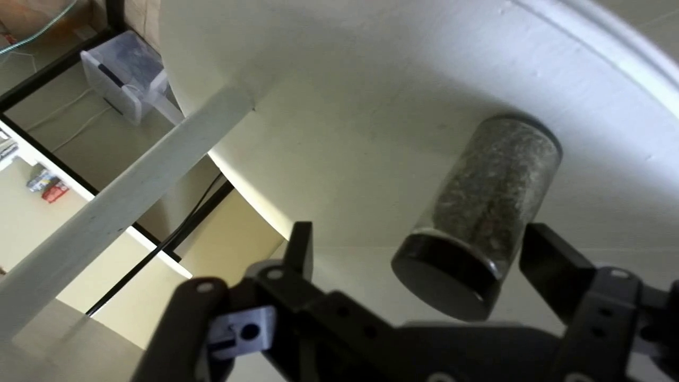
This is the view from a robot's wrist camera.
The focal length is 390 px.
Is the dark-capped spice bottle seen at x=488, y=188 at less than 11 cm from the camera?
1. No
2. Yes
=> 1
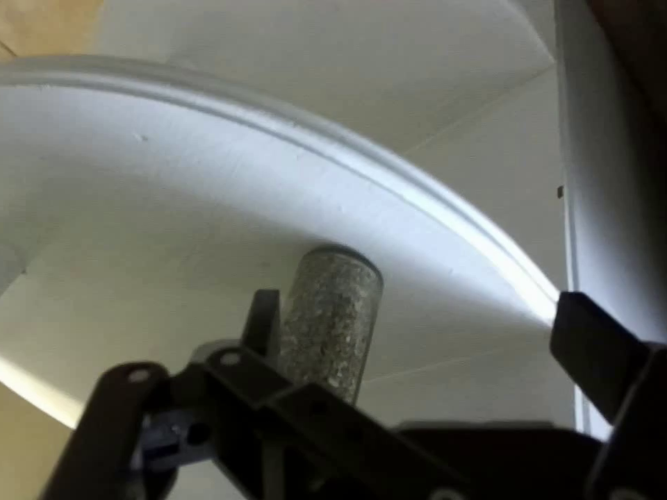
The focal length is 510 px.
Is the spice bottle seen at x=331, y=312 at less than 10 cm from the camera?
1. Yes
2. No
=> 2
